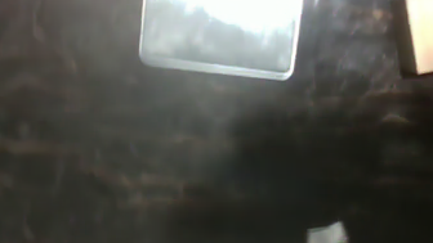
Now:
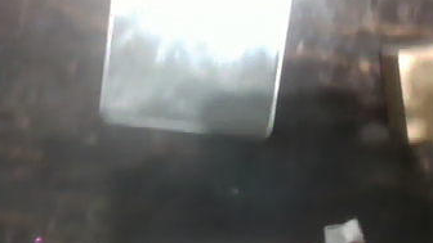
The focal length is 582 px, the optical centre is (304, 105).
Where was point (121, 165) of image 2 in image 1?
[158, 107]
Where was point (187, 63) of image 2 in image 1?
[215, 11]
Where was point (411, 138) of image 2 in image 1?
[419, 72]
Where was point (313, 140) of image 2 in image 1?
[331, 84]
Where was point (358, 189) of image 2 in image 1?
[374, 129]
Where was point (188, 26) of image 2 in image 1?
out of view
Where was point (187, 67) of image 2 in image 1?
[215, 15]
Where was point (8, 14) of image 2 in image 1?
out of view
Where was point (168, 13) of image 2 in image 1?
out of view
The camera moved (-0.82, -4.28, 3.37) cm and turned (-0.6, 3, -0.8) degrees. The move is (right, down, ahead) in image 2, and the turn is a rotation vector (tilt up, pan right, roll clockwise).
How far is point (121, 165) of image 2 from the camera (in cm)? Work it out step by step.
In image 1: (158, 107)
Lens distortion: small
With the camera's turn undone = (158, 107) rotated by (0.6, -3, 0.8) degrees = (125, 99)
Parallax in y = 99 - 165 = -66 px
Pixels from centre = 99 - 105 = -6 px
Depth = (focal length · move down - pixels from centre · move ahead) / parallax = (582 · (-4.28) - (-6) · 3.37) / (-66) = (-2490.96 - (-20.22)) / (-66) = -2470.74 / (-66) = 37.4 cm
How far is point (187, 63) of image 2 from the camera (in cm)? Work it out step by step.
In image 1: (215, 11)
Lens distortion: small
With the camera's turn undone = (215, 11) rotated by (0.6, -3, 0.8) degrees = (185, 2)
Parallax in y = 2 - 63 = -61 px
Pixels from centre = 2 - 105 = -103 px
Depth = (focal length · move down - pixels from centre · move ahead) / parallax = (582 · (-4.28) - (-103) · 3.37) / (-61) = (-2490.96 - (-347.11)) / (-61) = -2143.85 / (-61) = 35.1 cm
